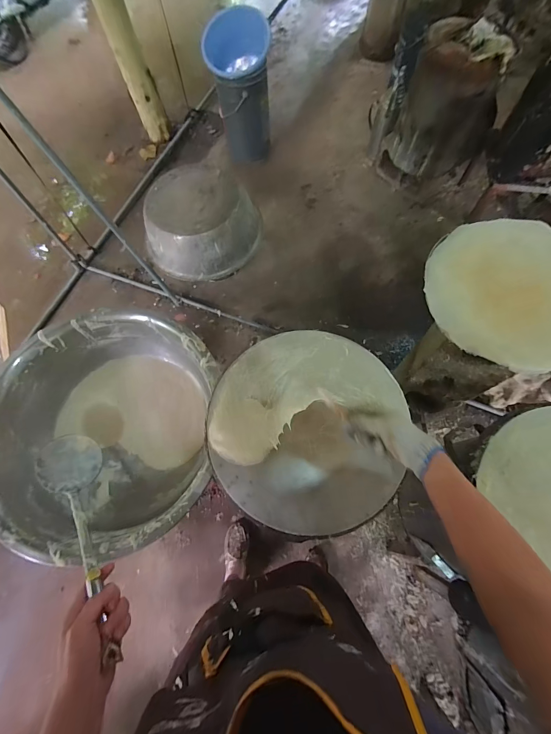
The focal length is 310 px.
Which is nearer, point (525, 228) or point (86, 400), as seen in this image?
point (525, 228)

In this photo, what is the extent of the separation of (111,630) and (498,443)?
66.0cm

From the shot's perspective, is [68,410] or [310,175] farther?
[310,175]

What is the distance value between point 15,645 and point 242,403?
1.466 metres

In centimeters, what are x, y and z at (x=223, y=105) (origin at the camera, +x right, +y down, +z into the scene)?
(-31.2, -155.9, 185.4)

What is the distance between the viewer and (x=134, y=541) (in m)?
0.616

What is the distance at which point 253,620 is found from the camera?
0.416 metres

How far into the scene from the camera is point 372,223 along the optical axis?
6.420 feet

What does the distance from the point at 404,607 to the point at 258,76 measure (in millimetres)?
2690

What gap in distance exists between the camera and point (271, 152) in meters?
2.157

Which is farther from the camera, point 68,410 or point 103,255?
point 103,255

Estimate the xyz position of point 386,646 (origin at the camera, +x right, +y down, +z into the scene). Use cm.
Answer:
(39.6, 100.2, 111.5)

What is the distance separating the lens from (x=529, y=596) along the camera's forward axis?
0.308 metres

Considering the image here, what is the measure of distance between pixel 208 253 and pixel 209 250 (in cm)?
2.2

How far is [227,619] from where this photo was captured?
447mm

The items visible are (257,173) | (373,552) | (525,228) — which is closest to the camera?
(525,228)

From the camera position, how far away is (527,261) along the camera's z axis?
0.708 metres

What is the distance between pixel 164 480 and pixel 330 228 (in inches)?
63.56

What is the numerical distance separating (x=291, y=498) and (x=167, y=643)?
1090mm

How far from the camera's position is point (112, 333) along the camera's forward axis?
0.853m

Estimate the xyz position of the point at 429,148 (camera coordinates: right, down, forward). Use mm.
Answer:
(789, -1120, 1598)

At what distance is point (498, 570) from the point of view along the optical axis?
0.336 meters

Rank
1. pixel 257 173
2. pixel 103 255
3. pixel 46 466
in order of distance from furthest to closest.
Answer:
pixel 257 173 > pixel 103 255 > pixel 46 466
